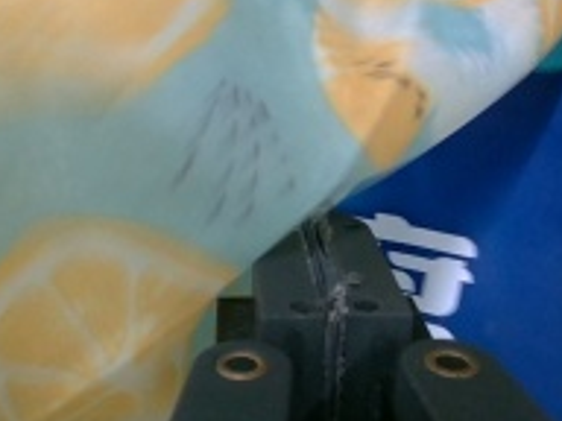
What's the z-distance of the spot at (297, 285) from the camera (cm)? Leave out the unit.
9.5
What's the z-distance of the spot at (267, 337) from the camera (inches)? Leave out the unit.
3.3
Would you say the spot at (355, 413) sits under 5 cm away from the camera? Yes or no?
No.
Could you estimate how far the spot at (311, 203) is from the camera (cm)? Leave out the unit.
13.4
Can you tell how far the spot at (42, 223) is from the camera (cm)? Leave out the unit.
14.0
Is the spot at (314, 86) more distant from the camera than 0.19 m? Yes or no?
No.
